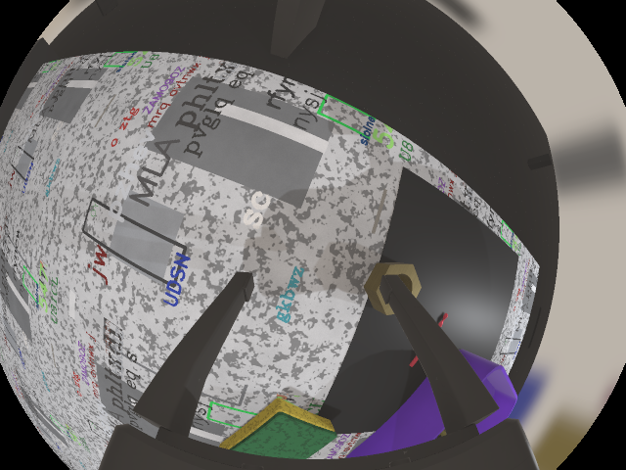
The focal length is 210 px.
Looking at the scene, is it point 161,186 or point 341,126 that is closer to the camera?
point 161,186

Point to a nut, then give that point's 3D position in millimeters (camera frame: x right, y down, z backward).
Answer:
(390, 269), at (57, 25, -145)

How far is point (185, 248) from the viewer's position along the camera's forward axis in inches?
5.20

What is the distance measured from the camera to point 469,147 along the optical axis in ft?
3.854

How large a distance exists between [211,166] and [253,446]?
23.3cm

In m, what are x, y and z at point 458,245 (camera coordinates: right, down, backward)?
(0.158, 0.011, -0.190)

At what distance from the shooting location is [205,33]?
0.765 meters

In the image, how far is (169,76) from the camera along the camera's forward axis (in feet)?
0.421

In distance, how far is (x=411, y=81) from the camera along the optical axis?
1079mm

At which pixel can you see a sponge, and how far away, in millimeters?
(282, 433), 115 millimeters

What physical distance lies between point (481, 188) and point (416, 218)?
1564mm

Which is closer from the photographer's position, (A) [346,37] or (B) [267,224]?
(B) [267,224]

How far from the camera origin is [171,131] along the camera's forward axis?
13.1 cm

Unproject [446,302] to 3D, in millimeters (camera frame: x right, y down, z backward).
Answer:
(141, 71, -184)

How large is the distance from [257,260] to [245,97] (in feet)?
0.448

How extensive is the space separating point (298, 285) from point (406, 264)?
0.271 ft

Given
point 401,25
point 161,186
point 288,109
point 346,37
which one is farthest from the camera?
point 401,25

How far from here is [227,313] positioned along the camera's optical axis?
9.2 centimetres

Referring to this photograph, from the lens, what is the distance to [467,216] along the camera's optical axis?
0.645 feet
